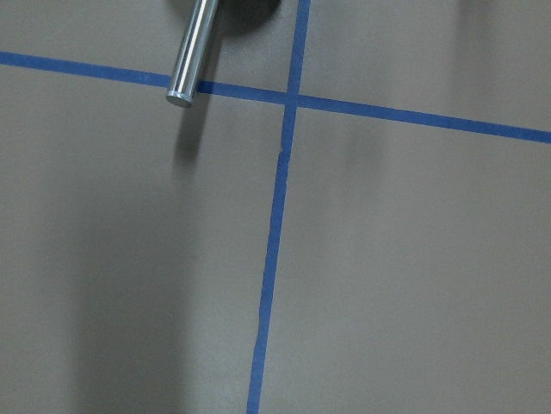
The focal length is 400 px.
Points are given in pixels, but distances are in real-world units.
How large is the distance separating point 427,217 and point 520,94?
13.7 centimetres

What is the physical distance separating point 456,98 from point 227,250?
0.767 ft

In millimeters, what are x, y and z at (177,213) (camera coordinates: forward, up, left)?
(321, -6, 80)

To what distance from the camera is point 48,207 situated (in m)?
0.313

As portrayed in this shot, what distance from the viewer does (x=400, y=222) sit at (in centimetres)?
33.7

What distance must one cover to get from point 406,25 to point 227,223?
8.90 inches

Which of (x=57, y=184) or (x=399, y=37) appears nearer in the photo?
(x=57, y=184)

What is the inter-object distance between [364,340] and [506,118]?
227mm

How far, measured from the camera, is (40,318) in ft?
1.023

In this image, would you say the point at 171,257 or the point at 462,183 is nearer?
the point at 171,257

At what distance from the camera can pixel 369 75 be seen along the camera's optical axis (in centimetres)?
33.5

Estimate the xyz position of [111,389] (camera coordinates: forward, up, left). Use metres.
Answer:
(0.316, -0.146, 0.131)

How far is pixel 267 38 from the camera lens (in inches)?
12.92

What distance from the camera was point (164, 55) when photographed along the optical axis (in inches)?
12.65

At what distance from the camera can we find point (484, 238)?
1.126 ft

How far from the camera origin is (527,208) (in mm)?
347

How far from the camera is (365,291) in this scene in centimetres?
33.4

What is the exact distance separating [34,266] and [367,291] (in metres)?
0.268

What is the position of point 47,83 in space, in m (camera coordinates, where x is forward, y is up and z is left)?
(0.314, 0.097, 0.181)

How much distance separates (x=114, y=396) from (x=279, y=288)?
156 mm
